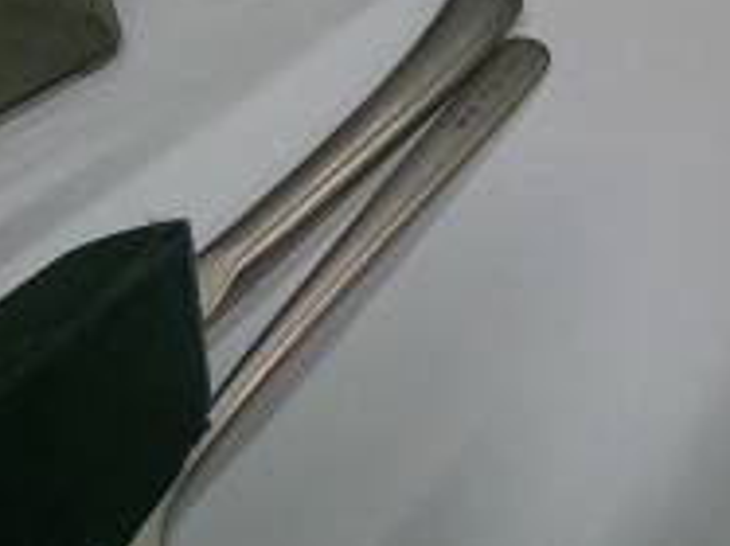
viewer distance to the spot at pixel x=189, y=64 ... 202 mm
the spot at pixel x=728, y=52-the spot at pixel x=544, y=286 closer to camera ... the spot at pixel x=544, y=286
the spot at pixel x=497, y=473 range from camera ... 139 mm
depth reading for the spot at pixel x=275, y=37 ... 207 mm
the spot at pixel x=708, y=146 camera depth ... 180 mm
